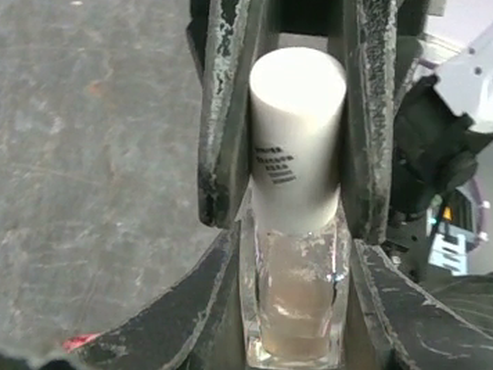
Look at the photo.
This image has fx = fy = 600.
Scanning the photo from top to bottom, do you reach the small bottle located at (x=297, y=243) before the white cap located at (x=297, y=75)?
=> no
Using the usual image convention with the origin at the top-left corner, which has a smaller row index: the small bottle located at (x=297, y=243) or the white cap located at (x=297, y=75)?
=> the white cap
